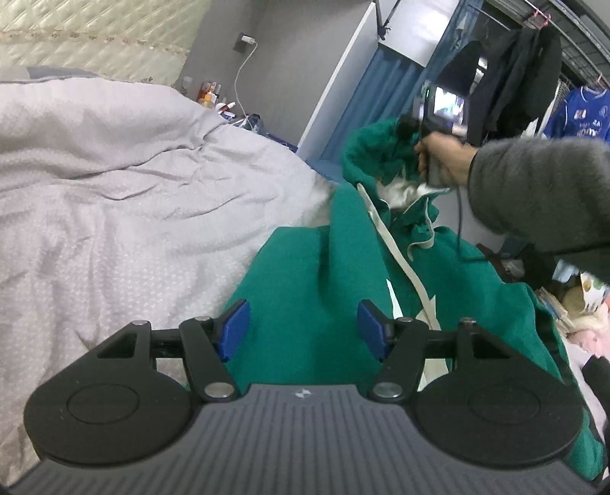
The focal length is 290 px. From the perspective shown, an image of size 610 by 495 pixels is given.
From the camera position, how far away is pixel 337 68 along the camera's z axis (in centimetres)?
107.7

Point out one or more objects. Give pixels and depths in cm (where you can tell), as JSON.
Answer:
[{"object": "garment", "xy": [305, 289]}, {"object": "bed", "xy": [114, 182], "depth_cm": 29.5}]

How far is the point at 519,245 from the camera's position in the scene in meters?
1.791

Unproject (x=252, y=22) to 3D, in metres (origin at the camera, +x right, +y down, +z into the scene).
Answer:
(-0.237, -0.998, 1.003)

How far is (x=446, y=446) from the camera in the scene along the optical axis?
0.132ft

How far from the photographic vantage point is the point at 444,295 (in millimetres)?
353

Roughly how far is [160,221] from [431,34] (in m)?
2.131

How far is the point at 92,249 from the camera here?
19.3cm

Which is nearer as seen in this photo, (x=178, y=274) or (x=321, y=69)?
(x=178, y=274)

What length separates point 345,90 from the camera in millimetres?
1469

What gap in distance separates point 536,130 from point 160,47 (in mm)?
1814

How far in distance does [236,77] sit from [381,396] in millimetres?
1424

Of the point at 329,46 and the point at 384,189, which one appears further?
the point at 329,46

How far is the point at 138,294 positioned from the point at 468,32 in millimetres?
2076

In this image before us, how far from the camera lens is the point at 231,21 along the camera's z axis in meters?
0.885

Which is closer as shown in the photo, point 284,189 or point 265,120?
point 284,189

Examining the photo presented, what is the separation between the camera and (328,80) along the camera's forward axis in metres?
1.109

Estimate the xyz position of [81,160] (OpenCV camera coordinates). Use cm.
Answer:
(-27.5, -9.8, 26.0)
